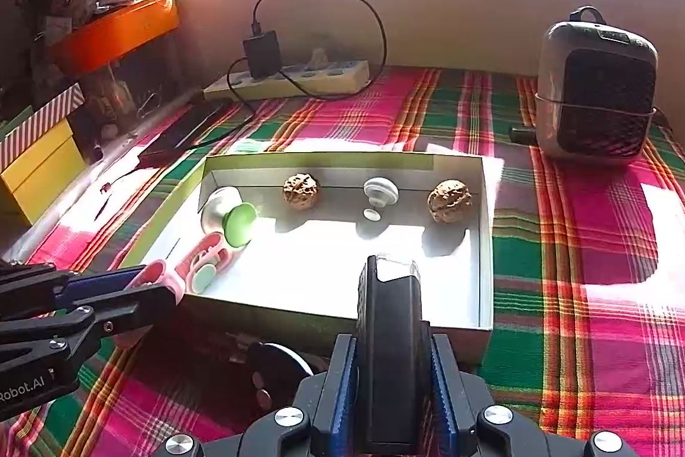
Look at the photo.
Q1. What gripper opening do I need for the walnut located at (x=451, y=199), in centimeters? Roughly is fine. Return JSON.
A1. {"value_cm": 3}

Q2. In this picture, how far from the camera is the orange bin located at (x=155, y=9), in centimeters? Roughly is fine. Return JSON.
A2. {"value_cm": 41}

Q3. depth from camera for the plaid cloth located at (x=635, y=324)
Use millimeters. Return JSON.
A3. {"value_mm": 186}

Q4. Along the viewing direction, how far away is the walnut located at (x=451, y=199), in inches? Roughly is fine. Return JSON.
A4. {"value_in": 9}

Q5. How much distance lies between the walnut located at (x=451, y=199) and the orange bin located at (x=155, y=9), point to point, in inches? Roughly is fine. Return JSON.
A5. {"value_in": 23}

